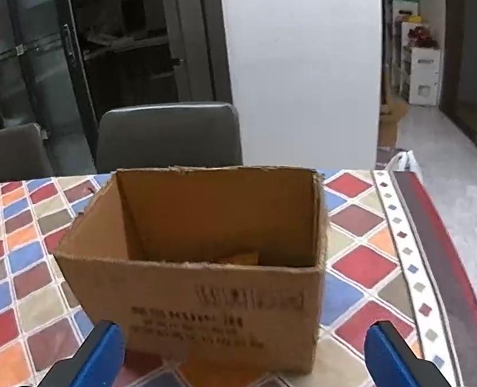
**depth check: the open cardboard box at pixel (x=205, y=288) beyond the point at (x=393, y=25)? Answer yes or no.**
no

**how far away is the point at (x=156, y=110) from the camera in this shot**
790 millimetres

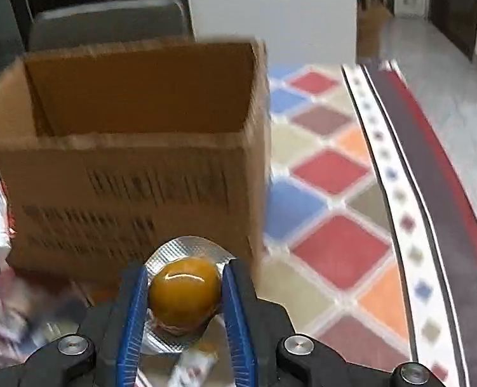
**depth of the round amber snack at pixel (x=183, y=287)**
118 millimetres

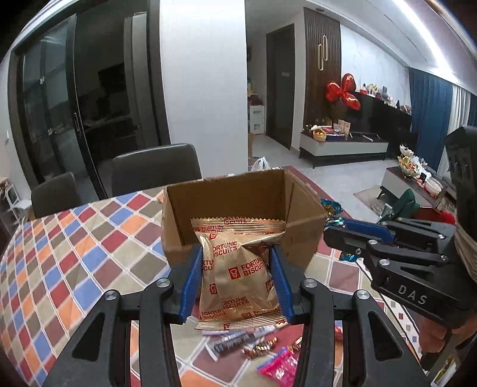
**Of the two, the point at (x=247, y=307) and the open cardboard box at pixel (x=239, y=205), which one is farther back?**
the open cardboard box at pixel (x=239, y=205)

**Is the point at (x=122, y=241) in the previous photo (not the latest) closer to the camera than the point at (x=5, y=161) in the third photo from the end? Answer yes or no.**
yes

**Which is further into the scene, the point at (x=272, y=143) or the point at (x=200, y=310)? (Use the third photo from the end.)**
the point at (x=272, y=143)

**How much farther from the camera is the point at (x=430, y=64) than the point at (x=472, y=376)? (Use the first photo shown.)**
2647 millimetres

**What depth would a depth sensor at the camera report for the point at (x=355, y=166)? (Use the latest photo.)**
2329 millimetres

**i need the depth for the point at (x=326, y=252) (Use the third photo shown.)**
362 millimetres

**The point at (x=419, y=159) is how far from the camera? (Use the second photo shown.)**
404 millimetres

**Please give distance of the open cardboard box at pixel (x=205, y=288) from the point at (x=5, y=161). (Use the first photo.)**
942 millimetres

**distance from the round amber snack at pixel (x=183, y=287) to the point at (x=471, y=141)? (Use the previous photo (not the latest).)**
1901 millimetres

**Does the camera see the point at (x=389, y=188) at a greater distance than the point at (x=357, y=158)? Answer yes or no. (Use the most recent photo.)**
no

